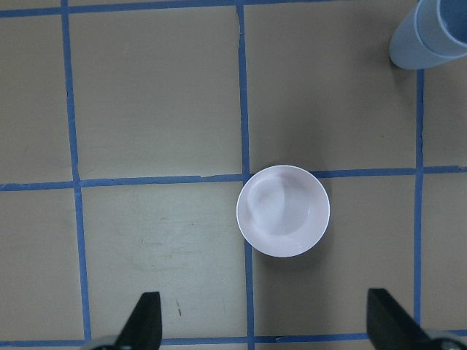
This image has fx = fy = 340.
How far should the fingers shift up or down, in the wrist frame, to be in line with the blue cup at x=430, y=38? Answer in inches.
7.0 in up.
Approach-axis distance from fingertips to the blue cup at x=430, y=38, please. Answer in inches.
8.3 in.
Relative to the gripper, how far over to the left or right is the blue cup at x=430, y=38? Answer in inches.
7.4 in to the right.
